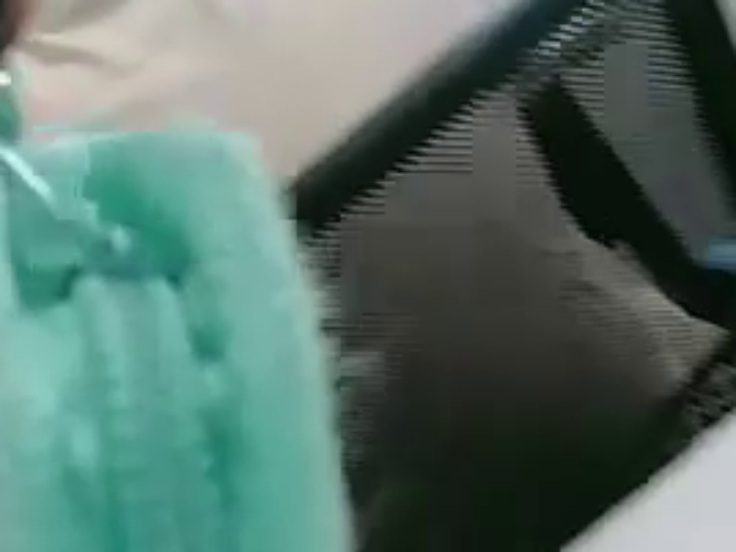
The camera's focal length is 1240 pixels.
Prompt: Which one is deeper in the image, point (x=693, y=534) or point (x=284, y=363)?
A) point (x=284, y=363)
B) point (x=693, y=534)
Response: B)

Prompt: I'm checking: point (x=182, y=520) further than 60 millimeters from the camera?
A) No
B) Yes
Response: B)

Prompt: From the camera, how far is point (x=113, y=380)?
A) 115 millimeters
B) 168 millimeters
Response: A)

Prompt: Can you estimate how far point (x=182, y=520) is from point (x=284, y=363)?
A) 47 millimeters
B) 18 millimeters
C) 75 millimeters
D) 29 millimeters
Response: B)

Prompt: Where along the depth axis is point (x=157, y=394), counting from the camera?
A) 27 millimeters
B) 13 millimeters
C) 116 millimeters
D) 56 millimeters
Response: C)

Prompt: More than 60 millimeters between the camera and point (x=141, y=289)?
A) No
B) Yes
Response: B)

